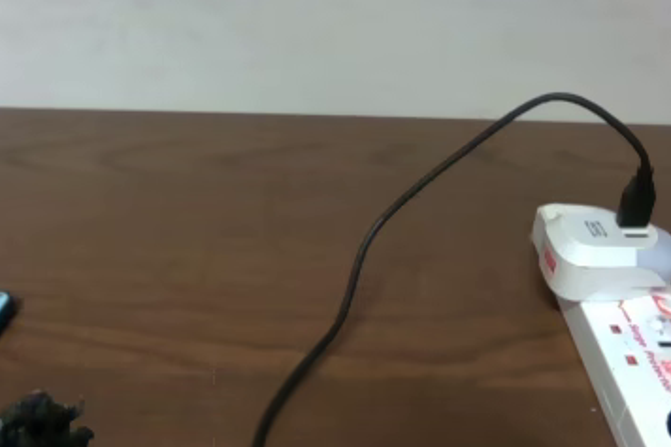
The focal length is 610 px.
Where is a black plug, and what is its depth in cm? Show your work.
Location: (639, 195)
Endpoints: (630, 226), (646, 168)
Size in the image = √((646 - 630)² + (226 - 168)²) = 60 px
Physical size ≈ 3.3 cm
Depth = focal length × physical size / size in the image = 610 × 3.3 / 60 = 33.5 cm
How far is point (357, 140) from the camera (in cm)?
56.8
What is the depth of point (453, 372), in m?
0.325
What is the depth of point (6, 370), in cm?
32.2
